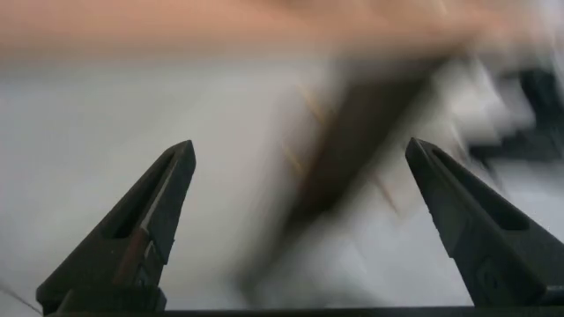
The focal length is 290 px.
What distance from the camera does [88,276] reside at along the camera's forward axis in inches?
2.67

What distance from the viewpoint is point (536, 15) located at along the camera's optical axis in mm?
478

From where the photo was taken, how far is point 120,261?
0.072 m

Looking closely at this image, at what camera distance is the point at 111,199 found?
0.242 meters

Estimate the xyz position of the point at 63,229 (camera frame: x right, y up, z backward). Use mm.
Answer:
(-187, -57, -240)

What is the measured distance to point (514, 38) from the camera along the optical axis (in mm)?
366

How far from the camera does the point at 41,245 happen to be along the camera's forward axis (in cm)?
24.1

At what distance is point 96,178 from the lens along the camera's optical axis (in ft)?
0.729

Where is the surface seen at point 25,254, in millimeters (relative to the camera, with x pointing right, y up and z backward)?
(-221, -79, -241)

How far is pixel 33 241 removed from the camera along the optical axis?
0.233 metres

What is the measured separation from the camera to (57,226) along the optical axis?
23.4cm
